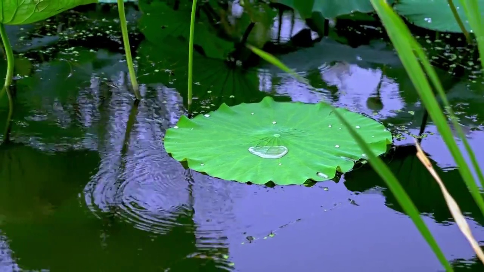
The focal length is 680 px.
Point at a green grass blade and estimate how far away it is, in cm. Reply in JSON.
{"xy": [376, 167], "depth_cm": 86.6}
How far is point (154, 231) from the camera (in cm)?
128.6
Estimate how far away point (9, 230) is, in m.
1.277
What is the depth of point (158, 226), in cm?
129.8
